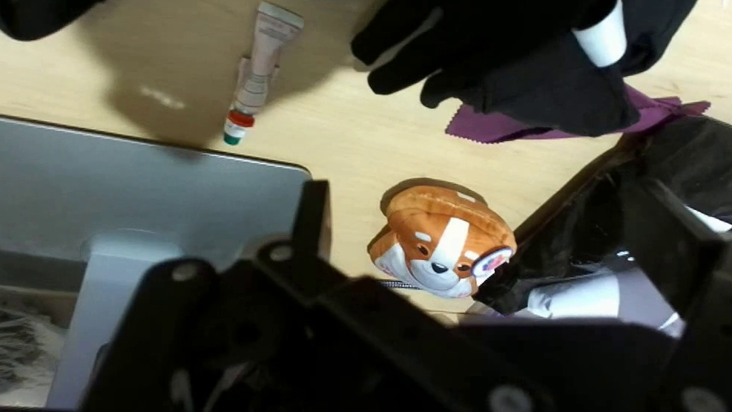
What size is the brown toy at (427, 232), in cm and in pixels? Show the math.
True span ≈ 10.9 cm
Edges: (386, 216), (503, 262)
Span in pixels = √((503 − 386)² + (262 − 216)²) = 126 px
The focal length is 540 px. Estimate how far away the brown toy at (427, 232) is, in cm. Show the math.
Distance = focal length × true span / span in pixels = 540 × 10.9 / 126 = 46.7 cm
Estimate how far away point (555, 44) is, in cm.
27.4
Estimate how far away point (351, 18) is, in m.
0.334
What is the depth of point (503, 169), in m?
0.455
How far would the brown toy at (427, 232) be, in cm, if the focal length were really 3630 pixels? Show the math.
Distance = focal length × true span / span in pixels = 3630 × 10.9 / 126 = 314.0 cm
